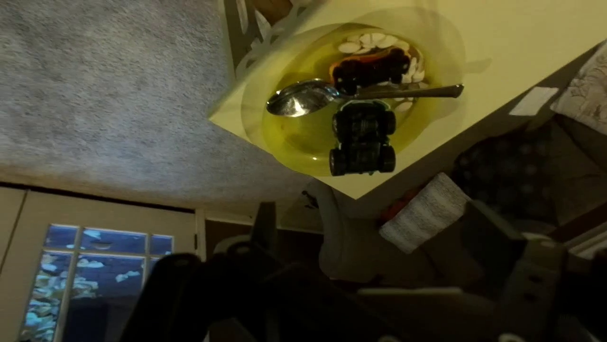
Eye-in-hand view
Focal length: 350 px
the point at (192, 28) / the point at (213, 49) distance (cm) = 12.0
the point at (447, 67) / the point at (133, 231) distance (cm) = 223.7
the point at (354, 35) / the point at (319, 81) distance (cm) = 4.9
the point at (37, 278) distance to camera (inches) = 69.5
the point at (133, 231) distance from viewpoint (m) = 2.162
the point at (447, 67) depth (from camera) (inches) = 13.3
